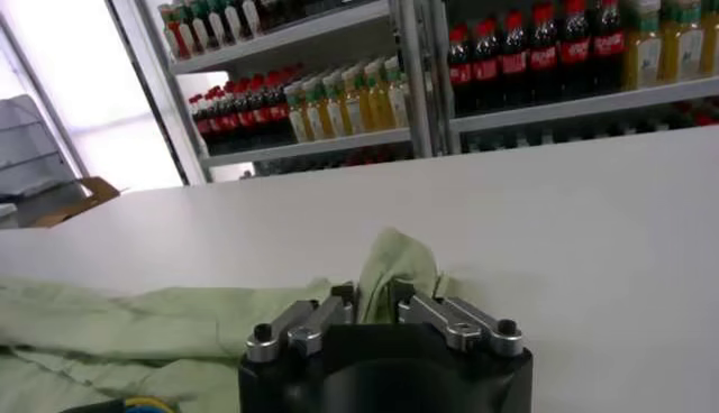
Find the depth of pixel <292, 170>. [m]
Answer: The depth is 1.576 meters.
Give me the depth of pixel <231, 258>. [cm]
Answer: Its depth is about 45.9 centimeters.
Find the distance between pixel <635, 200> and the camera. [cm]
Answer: The depth is 35.9 centimeters.
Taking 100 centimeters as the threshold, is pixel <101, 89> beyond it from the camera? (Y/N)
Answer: Y.
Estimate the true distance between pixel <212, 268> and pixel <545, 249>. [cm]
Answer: I'd say 36.3 centimeters.
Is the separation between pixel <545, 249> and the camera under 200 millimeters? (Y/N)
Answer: N.
